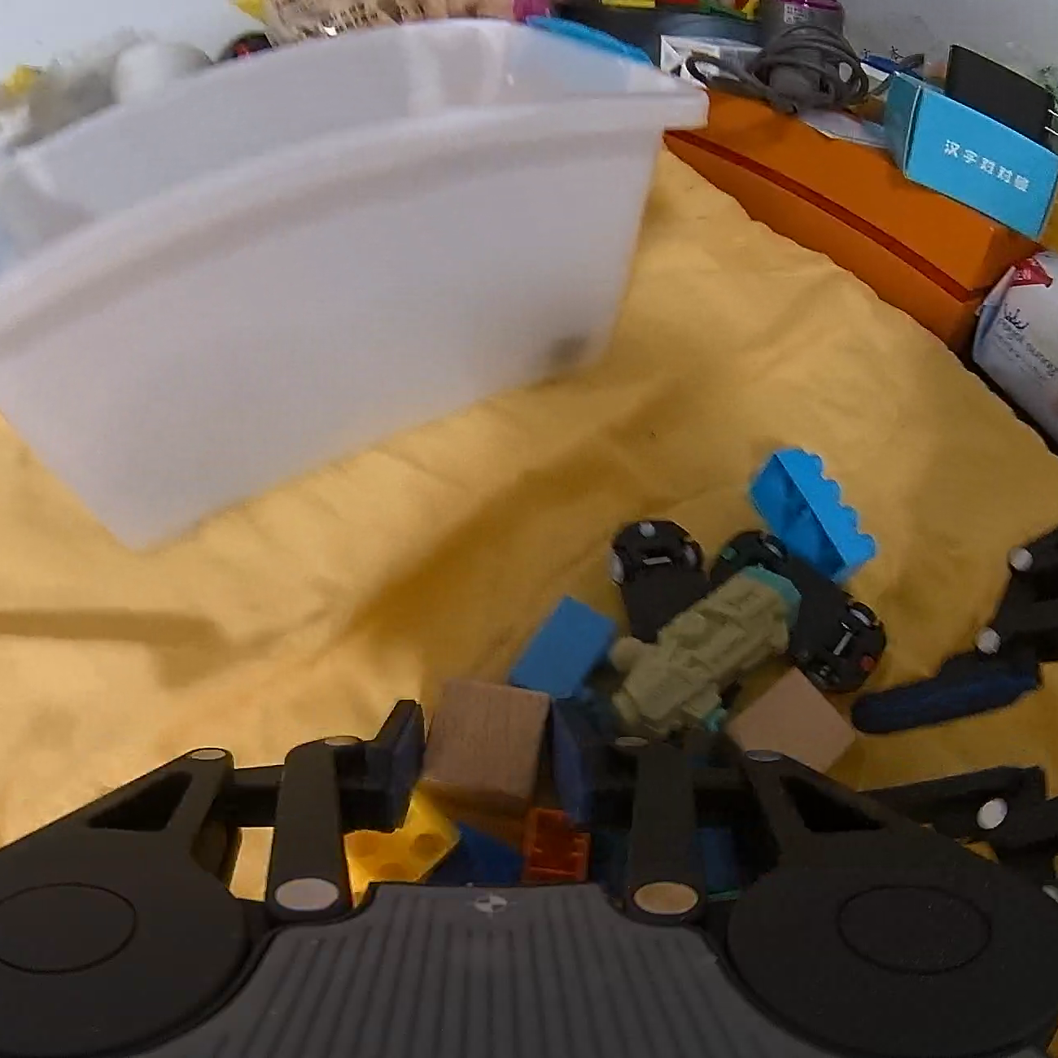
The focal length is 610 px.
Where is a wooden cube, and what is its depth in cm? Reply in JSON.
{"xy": [487, 729], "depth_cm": 14.3}
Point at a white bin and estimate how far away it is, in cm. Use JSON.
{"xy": [288, 259], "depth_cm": 14.3}
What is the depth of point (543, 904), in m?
0.060
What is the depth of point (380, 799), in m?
0.095
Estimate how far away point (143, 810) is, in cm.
7.7
